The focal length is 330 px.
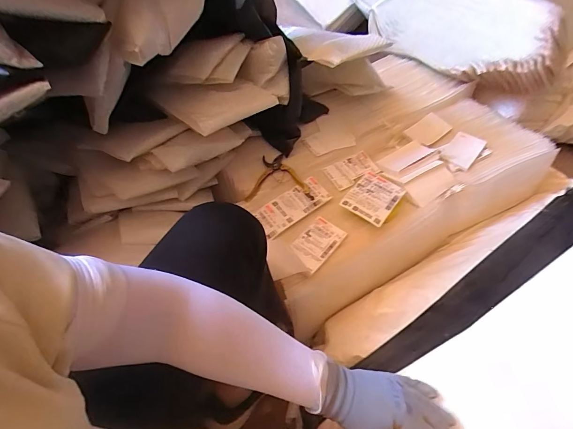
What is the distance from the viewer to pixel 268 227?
70.8 cm

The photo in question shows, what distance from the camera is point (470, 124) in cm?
92.2

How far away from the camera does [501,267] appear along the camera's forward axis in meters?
0.625

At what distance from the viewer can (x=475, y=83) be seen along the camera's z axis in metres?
1.010

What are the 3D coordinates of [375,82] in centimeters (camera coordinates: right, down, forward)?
(24.9, -36.9, 91.0)

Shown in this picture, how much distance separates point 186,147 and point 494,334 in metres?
0.617

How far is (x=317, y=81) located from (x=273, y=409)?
81.1 cm

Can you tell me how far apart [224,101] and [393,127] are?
50.3 cm

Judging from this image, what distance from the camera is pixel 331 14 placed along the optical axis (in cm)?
207.6

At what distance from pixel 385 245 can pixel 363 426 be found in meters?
0.390

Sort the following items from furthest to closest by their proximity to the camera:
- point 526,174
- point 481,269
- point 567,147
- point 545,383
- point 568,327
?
point 567,147, point 526,174, point 481,269, point 568,327, point 545,383

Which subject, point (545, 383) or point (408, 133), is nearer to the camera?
point (545, 383)

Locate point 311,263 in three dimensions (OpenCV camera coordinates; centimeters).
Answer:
(5.0, 9.9, 65.1)

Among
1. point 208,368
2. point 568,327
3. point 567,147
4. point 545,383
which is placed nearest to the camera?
point 208,368

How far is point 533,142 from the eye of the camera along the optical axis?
856 millimetres

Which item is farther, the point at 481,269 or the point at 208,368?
the point at 481,269

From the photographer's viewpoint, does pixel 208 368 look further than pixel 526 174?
No

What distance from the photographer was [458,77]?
1.002 metres

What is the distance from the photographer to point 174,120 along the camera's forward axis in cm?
68.9

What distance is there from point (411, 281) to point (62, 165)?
800 mm

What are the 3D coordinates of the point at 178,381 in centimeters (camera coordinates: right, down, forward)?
(-19.4, 30.0, 58.6)

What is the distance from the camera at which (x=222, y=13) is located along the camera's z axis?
569 mm

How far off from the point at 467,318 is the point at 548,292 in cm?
14.1
